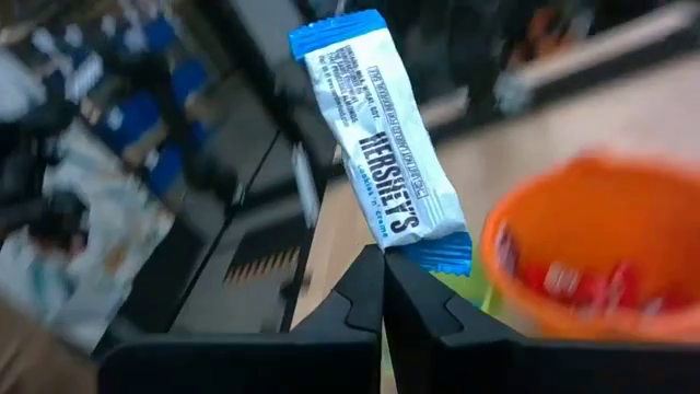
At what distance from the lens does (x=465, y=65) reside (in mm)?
599

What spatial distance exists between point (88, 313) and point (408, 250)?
2.19 m

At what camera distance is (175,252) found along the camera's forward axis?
2.39 metres

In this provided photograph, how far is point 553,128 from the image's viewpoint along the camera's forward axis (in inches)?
22.03

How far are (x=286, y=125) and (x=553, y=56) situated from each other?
0.56m

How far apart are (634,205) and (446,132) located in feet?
1.30

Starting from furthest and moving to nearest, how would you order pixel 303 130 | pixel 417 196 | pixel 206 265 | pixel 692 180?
1. pixel 206 265
2. pixel 303 130
3. pixel 692 180
4. pixel 417 196

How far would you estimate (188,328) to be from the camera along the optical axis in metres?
2.02

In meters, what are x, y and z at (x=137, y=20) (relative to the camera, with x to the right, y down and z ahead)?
(-2.103, -1.773, 3.453)

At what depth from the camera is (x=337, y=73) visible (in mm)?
114

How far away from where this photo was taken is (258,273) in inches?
82.24

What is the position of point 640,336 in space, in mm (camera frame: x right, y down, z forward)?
(164, 77, 198)

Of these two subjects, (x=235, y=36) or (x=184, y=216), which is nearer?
(x=235, y=36)

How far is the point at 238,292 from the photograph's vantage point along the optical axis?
6.693 ft

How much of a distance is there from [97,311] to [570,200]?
218.1 centimetres

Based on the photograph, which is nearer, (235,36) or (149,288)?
(235,36)

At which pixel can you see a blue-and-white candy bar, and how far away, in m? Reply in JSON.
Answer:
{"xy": [376, 142], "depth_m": 0.110}

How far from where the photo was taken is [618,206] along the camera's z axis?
1.007ft
